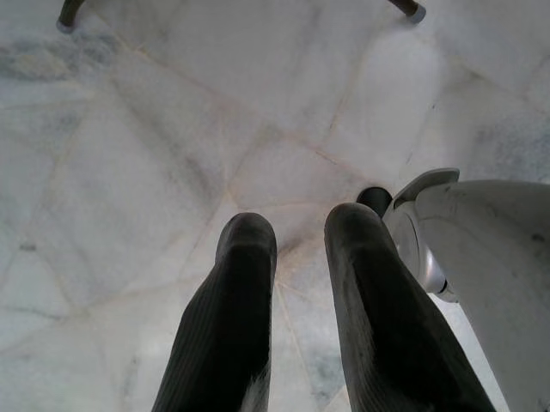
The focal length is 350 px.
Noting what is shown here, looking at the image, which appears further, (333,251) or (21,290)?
(21,290)

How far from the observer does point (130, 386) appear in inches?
26.93

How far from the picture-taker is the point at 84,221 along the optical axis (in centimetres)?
65.1

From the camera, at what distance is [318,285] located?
0.618m

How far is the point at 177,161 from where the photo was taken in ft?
2.083

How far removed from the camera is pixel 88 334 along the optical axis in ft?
2.215

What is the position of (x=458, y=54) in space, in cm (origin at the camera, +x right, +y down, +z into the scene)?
(30.9, -25.9, 60.1)

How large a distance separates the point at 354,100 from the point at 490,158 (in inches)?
9.97

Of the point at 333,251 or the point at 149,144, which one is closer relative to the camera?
the point at 333,251

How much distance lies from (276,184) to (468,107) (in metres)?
0.358

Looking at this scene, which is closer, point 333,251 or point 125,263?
point 333,251

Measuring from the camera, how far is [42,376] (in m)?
0.683

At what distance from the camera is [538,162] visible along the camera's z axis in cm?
59.7

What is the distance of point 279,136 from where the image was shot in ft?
2.034

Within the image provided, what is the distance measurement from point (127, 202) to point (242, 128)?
0.833ft

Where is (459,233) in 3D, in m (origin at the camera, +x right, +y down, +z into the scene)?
(0.117, 0.019, 0.227)

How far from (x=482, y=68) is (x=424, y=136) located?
153 mm

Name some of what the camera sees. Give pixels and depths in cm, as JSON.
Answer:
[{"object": "white floor", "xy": [172, 130], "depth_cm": 63.2}]
